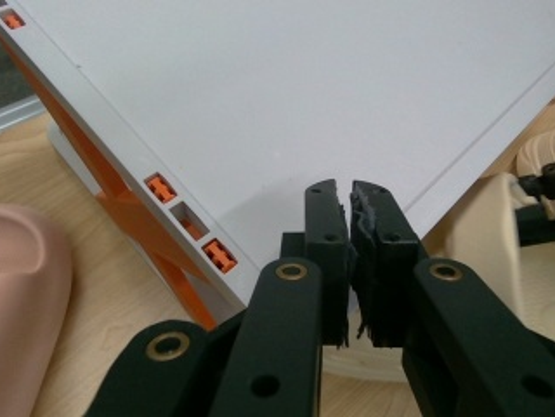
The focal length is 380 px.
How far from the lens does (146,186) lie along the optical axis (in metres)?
0.109

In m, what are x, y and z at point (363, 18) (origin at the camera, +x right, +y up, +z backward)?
(0.037, 0.081, -0.156)

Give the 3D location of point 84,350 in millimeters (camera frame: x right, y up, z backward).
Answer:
(-121, -89, -245)

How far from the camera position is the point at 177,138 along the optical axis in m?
0.120

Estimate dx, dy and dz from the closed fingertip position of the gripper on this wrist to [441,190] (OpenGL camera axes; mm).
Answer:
(35, 8, -10)

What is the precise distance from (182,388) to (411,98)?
5.04 inches

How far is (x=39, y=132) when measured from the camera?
31.6 cm

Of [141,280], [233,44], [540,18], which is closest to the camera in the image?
[233,44]

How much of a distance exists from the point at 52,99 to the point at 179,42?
0.057 m

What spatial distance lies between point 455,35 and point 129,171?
0.146m

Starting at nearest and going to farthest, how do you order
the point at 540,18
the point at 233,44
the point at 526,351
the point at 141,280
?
the point at 526,351 < the point at 233,44 < the point at 540,18 < the point at 141,280

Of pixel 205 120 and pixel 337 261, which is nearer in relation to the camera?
pixel 337 261

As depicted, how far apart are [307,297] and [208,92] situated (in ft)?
0.293

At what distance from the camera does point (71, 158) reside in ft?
0.977

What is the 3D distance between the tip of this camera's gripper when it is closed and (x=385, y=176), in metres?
0.024

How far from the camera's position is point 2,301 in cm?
20.8

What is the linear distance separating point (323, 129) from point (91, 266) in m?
0.212

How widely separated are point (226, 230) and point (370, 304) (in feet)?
0.152

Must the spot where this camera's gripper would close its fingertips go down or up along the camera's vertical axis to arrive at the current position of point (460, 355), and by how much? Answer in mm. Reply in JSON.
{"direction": "down", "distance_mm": 20}

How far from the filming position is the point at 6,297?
20.9 centimetres

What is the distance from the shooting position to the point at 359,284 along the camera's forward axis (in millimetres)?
87

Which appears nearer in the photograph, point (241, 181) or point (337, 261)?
point (337, 261)

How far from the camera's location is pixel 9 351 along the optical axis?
0.675ft

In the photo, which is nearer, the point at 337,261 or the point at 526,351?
the point at 526,351

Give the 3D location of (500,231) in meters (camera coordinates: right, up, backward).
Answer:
(0.104, -0.011, -0.167)

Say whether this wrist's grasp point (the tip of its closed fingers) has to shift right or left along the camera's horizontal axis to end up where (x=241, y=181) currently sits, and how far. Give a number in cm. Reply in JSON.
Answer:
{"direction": "left", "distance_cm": 2.9}

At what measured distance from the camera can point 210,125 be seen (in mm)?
124
